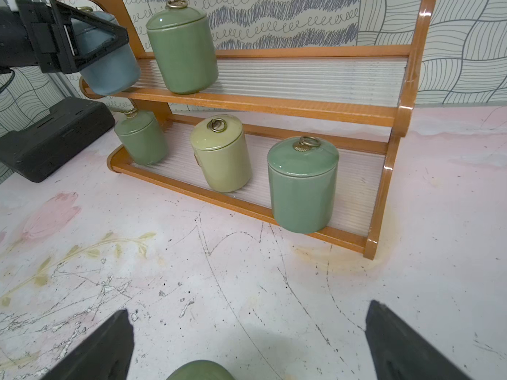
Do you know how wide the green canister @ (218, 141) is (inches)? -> 2.9
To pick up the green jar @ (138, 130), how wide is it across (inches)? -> 2.8
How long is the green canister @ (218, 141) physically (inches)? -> 4.2
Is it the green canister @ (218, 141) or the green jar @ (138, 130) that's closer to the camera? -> green canister
